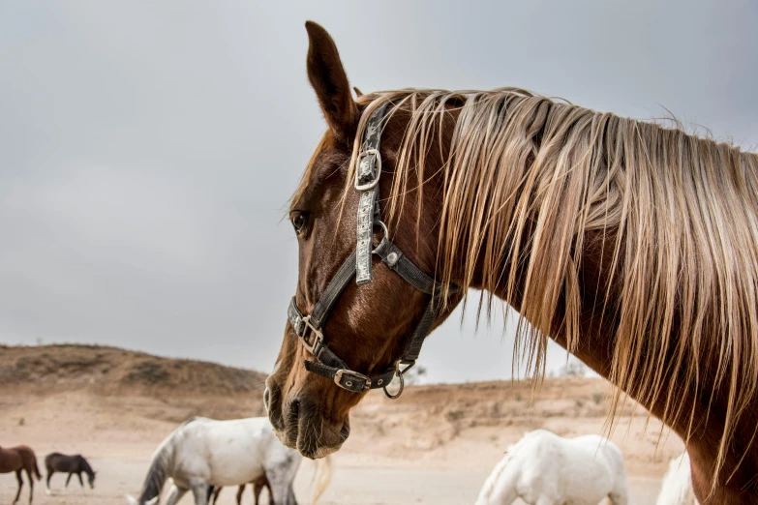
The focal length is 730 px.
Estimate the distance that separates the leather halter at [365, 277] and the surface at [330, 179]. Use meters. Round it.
0.22 m
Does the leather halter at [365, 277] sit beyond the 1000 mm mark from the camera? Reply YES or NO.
YES
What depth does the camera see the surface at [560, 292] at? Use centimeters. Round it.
115 cm
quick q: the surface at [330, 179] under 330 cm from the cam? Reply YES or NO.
YES
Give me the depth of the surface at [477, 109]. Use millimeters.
1296 mm
